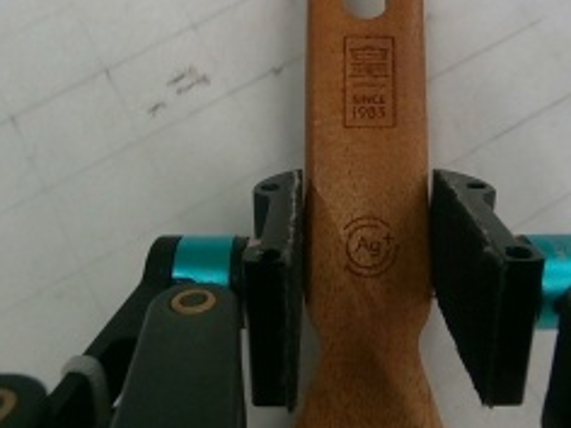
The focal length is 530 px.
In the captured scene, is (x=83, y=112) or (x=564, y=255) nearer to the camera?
(x=564, y=255)

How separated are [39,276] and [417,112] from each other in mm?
86

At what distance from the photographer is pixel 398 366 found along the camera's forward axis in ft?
0.284

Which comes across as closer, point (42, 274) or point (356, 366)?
point (356, 366)

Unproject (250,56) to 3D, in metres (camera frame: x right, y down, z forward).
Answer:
(-0.008, -0.037, 0.123)

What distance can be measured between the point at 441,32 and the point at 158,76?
0.222 feet

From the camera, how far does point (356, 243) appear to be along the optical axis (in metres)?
0.089

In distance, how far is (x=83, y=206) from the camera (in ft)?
0.390

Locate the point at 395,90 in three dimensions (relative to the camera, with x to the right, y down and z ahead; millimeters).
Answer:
(20, -22, 92)

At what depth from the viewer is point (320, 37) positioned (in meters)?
0.094

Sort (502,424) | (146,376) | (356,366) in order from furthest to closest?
(502,424) → (356,366) → (146,376)

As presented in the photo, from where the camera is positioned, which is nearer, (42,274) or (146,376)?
(146,376)

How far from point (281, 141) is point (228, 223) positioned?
2.2 centimetres

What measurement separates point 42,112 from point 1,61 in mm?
17

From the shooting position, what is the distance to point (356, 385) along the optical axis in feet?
0.282

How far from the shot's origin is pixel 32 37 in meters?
0.126

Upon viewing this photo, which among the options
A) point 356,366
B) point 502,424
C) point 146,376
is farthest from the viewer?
point 502,424

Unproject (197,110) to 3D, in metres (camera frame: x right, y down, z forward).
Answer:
(-0.020, -0.024, 0.122)

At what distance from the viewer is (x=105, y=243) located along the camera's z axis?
0.385ft

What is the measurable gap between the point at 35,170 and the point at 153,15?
45 mm

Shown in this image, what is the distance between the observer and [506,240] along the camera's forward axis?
0.068 m

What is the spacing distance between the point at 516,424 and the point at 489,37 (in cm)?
8.7

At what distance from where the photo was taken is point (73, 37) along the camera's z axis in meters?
0.126
